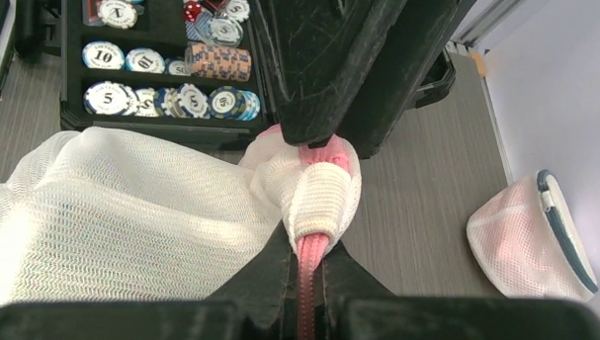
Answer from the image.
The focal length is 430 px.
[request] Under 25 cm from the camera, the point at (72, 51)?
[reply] No
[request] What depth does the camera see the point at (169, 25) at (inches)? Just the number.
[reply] 19.4
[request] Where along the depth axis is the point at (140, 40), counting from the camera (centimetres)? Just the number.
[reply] 47.1
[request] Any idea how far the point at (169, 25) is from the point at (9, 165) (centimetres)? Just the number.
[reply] 22.1
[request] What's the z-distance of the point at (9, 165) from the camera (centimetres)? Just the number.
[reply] 42.3
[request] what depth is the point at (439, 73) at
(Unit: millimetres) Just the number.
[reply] 471
